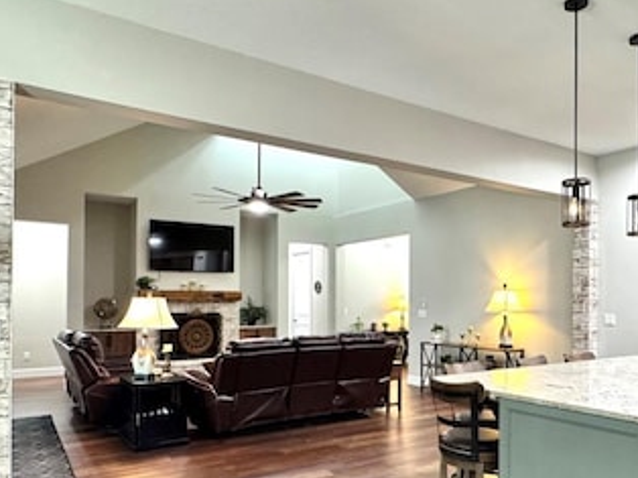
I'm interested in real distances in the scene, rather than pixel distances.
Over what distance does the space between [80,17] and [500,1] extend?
2.33m

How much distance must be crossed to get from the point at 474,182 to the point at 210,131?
261cm

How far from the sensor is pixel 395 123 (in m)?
4.51

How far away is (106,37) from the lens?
3.36 m

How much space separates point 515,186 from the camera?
5.34 meters

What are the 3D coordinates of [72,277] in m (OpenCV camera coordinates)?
(-4.31, 0.75, 9.81)

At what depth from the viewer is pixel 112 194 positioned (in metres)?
10.1

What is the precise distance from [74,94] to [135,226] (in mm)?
7198

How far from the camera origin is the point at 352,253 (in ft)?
39.8

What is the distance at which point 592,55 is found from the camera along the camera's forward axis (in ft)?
12.0

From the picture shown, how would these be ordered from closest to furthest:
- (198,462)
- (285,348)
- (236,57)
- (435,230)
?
(236,57), (198,462), (285,348), (435,230)

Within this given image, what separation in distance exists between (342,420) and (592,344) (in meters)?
2.89

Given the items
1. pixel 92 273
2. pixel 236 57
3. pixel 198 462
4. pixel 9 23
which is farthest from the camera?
pixel 92 273

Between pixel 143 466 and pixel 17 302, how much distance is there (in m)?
6.66

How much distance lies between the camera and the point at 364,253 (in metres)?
12.2

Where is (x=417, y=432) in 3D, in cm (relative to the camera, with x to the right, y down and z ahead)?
(104, 203, 540)

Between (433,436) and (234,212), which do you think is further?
(234,212)

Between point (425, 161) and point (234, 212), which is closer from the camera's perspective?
point (425, 161)

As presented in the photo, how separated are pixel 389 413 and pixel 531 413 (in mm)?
4019

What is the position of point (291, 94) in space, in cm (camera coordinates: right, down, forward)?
(-18, -98, 399)

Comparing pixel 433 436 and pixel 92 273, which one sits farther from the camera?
pixel 92 273

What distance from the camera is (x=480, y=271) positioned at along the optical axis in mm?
7656

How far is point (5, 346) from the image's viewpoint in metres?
2.95
